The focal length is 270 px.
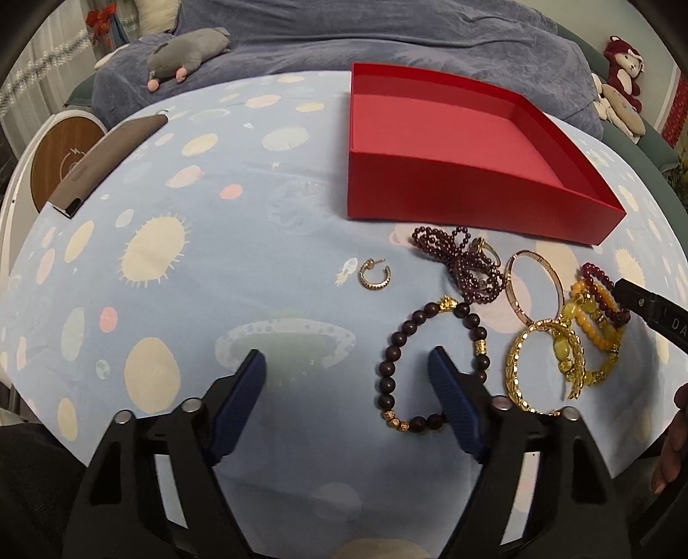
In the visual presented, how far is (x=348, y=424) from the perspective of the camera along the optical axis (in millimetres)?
109

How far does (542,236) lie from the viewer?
16.9 centimetres

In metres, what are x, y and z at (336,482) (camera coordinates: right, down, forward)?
(-0.004, 0.091, 0.094)

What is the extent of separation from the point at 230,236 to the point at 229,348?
7.6cm

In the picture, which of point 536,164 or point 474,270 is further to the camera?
point 536,164

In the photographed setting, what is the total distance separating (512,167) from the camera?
211 mm

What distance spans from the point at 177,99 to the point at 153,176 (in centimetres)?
31.4

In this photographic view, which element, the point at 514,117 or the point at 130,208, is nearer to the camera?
the point at 130,208

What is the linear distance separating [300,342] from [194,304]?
0.070 m

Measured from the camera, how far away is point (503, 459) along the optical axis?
0.047 metres

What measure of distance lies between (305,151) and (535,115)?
297 mm

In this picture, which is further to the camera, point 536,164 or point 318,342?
point 536,164

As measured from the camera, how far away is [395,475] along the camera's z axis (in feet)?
0.311

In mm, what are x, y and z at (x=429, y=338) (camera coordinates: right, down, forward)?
(44, 30, 129)

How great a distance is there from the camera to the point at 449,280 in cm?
14.6

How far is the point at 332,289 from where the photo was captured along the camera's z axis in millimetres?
145

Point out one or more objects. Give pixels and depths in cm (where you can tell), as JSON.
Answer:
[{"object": "bench", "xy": [215, 258], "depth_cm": 15.5}, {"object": "dark bead bracelet", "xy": [430, 366]}]

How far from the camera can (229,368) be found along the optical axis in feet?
0.400
